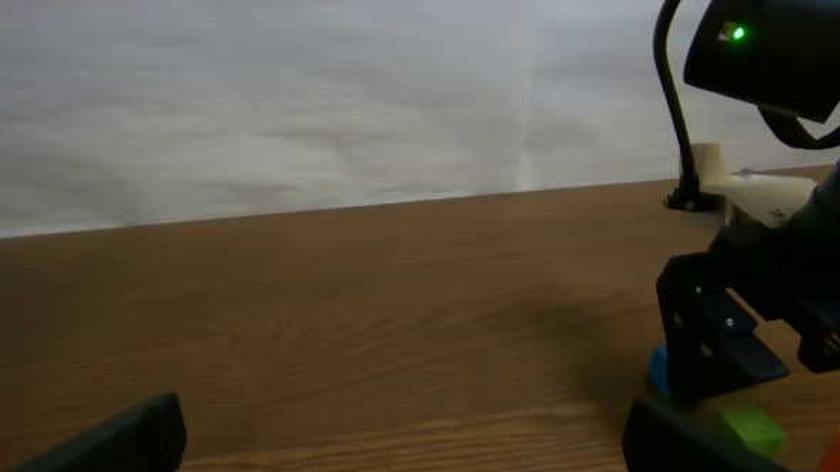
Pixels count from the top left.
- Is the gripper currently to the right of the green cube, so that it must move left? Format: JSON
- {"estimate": false}
